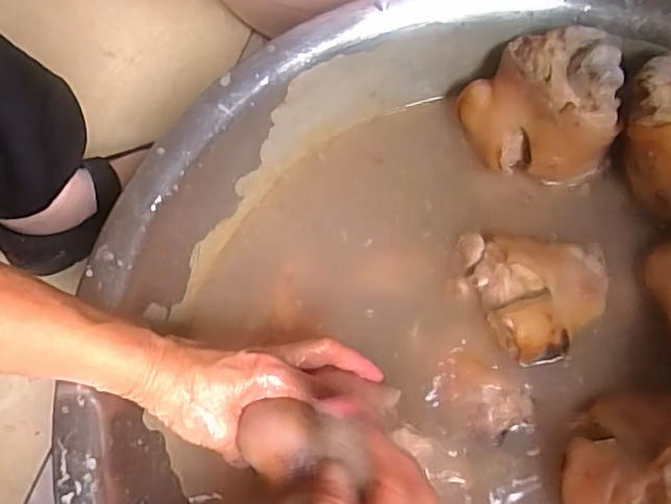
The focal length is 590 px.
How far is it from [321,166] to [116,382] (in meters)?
0.230

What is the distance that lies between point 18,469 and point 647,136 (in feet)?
1.755

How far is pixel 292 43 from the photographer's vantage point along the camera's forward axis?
0.407m

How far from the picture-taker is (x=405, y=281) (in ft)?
1.413

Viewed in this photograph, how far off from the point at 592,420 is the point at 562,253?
0.113m

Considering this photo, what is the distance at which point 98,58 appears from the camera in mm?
618

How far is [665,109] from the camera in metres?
0.363

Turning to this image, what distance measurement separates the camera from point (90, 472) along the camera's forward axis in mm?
326

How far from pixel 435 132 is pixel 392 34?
86 mm

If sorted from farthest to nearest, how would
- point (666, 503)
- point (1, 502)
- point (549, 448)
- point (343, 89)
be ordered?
point (1, 502) > point (343, 89) > point (549, 448) > point (666, 503)

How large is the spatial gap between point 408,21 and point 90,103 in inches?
13.84

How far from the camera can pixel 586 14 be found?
1.355 ft

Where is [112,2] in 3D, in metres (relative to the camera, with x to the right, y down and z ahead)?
(-0.243, -0.271, 0.642)

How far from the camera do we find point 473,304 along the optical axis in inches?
16.43

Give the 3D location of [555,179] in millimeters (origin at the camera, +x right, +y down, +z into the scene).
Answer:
(162, -53, 435)

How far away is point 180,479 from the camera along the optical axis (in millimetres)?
392

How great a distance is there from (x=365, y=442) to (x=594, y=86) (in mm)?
265

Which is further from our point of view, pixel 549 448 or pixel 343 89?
pixel 343 89

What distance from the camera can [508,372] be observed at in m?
0.399

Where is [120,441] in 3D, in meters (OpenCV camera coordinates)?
(-0.128, 0.113, 0.352)

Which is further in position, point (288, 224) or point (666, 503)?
point (288, 224)

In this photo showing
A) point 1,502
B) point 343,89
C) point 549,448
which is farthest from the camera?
point 1,502

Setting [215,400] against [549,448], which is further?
[549,448]
